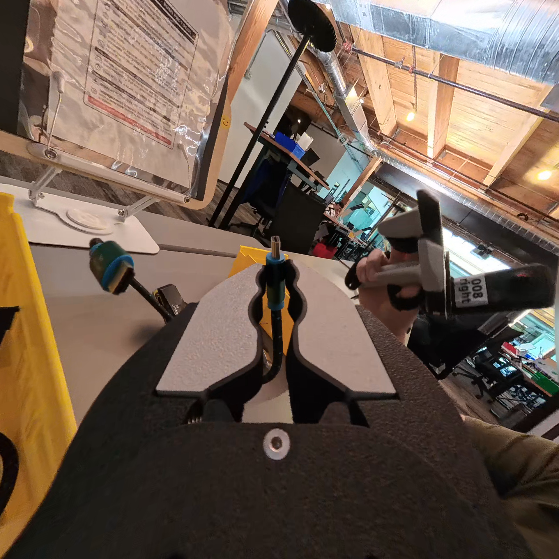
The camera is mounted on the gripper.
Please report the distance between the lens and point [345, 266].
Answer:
approx. 2040 mm
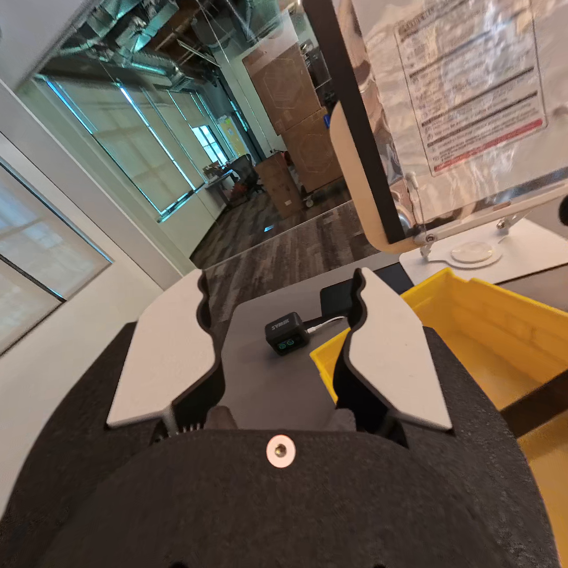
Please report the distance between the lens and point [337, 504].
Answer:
approx. 42 mm
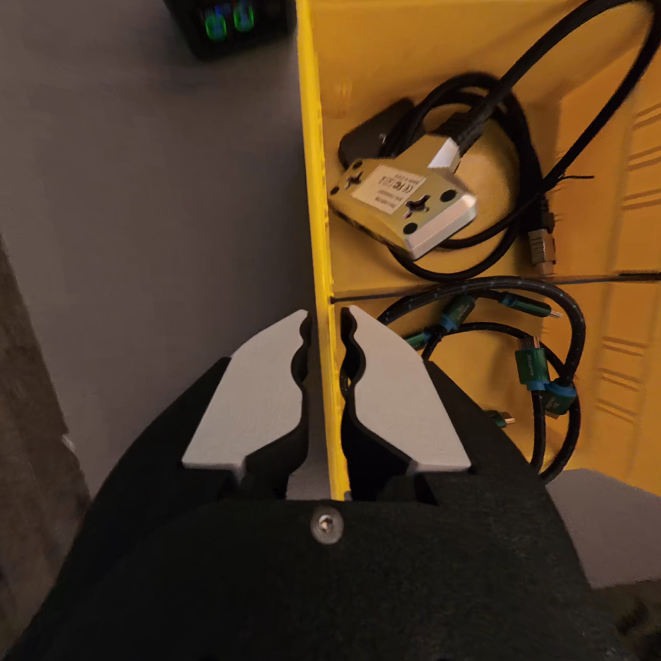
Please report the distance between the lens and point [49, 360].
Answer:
approx. 231 mm
